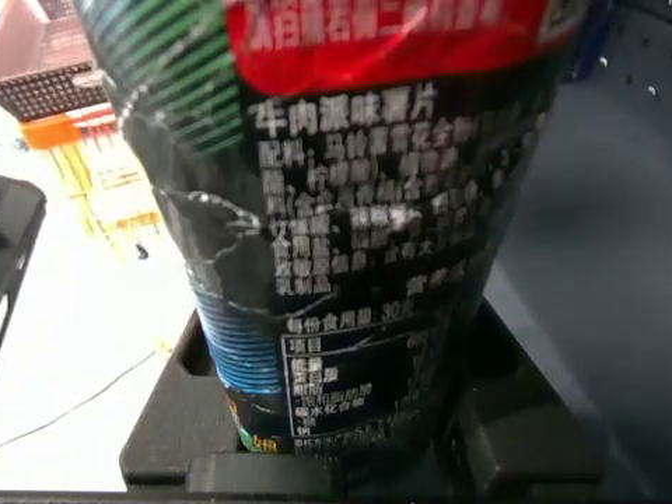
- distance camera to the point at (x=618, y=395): 199mm
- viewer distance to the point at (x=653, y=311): 232mm
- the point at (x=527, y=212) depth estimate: 292mm
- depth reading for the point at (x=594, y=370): 208mm
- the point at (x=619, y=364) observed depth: 209mm
